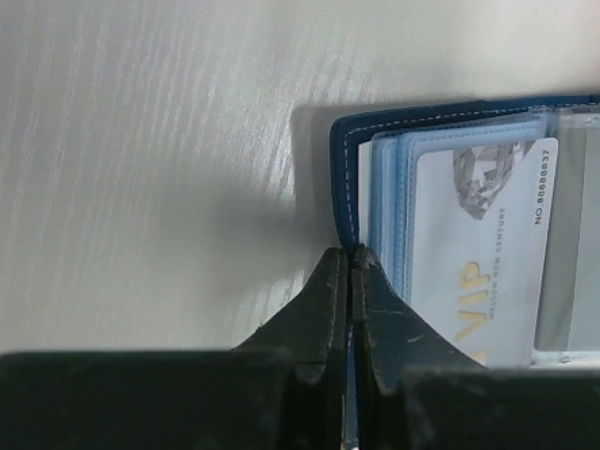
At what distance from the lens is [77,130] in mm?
120

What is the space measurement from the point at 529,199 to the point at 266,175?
80 mm

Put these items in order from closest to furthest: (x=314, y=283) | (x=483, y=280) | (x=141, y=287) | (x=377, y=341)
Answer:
(x=377, y=341), (x=314, y=283), (x=141, y=287), (x=483, y=280)

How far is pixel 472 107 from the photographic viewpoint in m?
0.153

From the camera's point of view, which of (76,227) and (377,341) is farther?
(76,227)

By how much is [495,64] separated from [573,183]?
4.6 cm

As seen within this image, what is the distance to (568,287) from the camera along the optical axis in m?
0.173

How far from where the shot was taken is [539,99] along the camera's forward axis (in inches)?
6.43

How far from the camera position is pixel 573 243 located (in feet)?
0.550

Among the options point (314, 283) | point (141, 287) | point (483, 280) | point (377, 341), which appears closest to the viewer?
point (377, 341)

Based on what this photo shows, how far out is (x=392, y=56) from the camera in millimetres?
141

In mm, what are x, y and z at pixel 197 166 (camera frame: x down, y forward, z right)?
(-14, 132, -25)

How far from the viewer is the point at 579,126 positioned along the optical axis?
6.11 inches

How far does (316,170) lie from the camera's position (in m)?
0.144

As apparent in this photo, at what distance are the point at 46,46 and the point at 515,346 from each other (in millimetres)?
161

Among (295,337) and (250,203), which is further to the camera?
(250,203)

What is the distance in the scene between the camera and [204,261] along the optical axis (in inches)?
5.55

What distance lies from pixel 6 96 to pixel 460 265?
0.121 metres

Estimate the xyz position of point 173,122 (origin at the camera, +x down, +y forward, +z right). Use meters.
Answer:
(-0.024, 0.127, -0.030)

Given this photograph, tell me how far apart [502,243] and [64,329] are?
12.2 centimetres

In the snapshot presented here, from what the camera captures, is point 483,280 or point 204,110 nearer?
point 204,110

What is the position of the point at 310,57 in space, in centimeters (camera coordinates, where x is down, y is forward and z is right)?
(-4.3, 13.3, 0.3)

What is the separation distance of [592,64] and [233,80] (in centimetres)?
12.4
